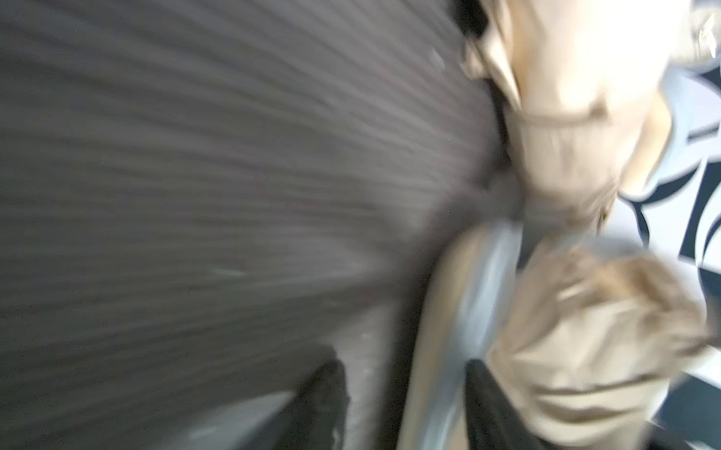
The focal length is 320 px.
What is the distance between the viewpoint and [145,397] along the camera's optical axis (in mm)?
62

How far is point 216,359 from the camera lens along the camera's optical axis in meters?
0.070

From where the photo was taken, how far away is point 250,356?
76 millimetres

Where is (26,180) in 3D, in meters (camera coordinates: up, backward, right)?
(0.005, -0.043, -0.039)

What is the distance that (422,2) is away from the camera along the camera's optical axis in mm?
77

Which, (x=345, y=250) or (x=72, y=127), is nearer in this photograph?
(x=72, y=127)

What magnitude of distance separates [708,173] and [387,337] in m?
0.692

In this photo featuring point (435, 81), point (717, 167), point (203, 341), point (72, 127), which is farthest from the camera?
point (717, 167)

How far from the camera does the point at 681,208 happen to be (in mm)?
497

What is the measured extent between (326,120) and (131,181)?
3.5 cm

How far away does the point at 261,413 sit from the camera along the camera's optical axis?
0.084 metres

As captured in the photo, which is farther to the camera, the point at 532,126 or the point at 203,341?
the point at 532,126

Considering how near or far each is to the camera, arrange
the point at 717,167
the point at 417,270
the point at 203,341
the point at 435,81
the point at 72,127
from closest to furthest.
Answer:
1. the point at 72,127
2. the point at 203,341
3. the point at 435,81
4. the point at 417,270
5. the point at 717,167

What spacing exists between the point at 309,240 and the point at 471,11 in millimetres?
82

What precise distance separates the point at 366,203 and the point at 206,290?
41mm

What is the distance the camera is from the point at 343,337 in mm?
98

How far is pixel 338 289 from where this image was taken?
3.53 inches

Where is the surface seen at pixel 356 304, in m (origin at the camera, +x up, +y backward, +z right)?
(-0.022, -0.098, 0.000)

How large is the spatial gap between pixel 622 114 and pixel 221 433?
0.449 ft

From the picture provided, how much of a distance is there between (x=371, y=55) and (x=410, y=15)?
0.055 feet

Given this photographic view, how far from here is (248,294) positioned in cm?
7.0

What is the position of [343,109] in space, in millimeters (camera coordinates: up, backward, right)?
(24, -71, -3)
